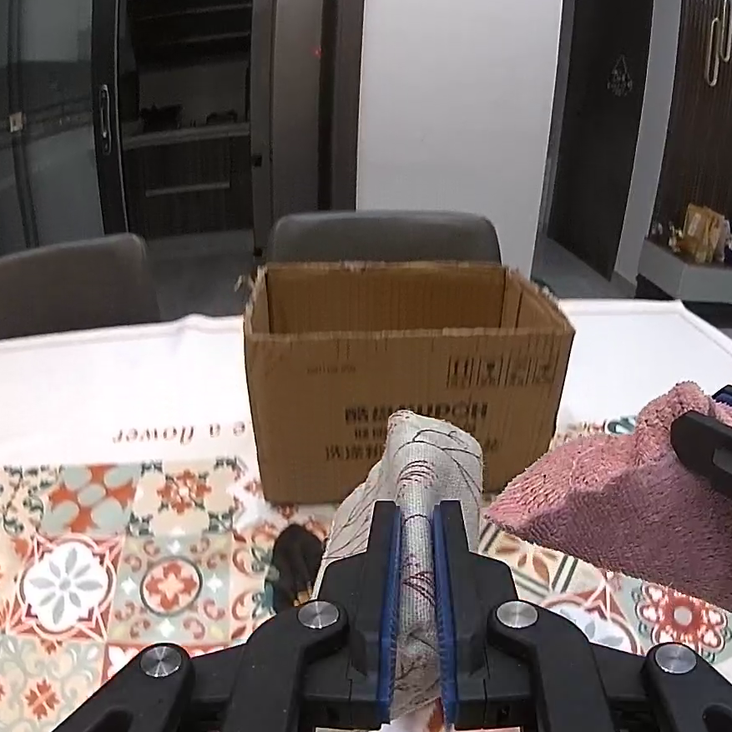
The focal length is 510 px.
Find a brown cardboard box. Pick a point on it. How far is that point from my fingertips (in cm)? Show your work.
Where the fingertips would meet: at (414, 519), depth: about 13.1 cm
Brown cardboard box: at (345, 343), depth: about 32.5 cm
Ahead = object depth - fingertip depth = 32.5 - 13.1 = 19.4 cm
Right of the fingertips: about -4.5 cm
Down from the fingertips: about -6.2 cm
Distance = sqrt(ahead^2 + right^2 + down^2) = sqrt(19.4^2 + (-4.5)^2 + (-6.2)^2) = 20.9 cm
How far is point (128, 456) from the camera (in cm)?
43.2
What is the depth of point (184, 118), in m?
2.969
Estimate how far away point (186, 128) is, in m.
2.805
